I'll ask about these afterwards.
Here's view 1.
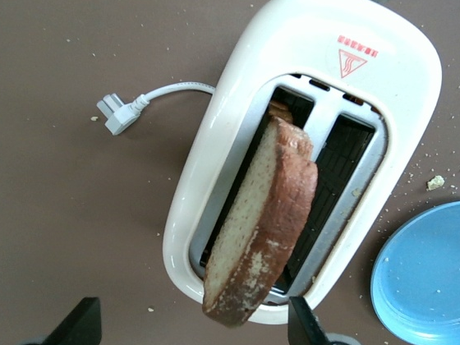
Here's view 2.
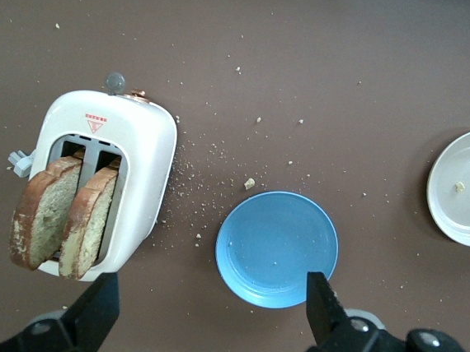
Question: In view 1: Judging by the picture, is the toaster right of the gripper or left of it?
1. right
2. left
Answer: 1

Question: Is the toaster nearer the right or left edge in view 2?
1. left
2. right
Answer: 1

